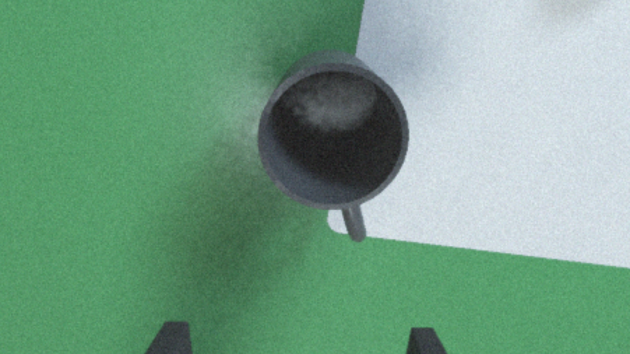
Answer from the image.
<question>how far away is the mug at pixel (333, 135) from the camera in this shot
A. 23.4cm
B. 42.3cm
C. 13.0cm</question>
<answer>A</answer>
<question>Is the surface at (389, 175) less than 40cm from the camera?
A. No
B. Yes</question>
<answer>B</answer>
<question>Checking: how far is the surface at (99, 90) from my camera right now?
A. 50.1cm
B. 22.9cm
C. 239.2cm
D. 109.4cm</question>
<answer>B</answer>
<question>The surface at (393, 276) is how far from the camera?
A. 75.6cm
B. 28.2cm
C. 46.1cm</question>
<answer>B</answer>
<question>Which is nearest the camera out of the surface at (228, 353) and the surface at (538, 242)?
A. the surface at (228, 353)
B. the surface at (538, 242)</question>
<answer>B</answer>
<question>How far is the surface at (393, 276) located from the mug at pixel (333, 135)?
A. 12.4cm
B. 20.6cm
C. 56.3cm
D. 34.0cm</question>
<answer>A</answer>
